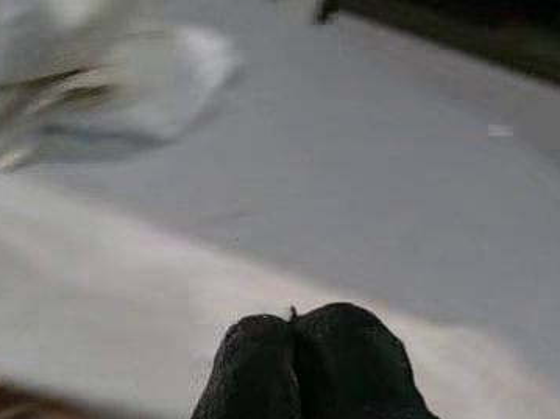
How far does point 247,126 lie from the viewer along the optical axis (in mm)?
434

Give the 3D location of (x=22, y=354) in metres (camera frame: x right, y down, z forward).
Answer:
(-0.071, 0.040, 0.165)

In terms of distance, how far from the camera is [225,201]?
357mm

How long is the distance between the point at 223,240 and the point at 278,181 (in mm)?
75

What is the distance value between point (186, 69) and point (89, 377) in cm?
28.8

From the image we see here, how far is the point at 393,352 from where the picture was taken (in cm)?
8.3

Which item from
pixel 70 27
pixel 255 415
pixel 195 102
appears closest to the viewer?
pixel 255 415

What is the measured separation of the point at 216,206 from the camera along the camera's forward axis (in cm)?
35.1

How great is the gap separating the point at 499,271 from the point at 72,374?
280mm

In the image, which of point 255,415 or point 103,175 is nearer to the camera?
point 255,415

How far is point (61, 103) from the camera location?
0.339 meters

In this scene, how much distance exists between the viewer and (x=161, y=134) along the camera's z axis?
0.385 meters

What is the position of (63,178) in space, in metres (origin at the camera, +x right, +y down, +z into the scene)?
(-0.117, -0.016, 0.332)

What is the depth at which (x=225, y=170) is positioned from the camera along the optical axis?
15.07 inches

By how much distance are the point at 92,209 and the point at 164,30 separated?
20.8 cm

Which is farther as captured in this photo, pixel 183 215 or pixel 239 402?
pixel 183 215

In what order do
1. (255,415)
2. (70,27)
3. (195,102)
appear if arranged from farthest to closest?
(195,102) > (70,27) > (255,415)

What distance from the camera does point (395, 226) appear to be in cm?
38.5

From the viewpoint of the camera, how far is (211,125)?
0.424 m

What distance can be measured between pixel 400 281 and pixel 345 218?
0.054m

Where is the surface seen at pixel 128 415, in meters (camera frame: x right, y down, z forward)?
(-0.044, 0.060, 0.176)

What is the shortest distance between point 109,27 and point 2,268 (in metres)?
0.188
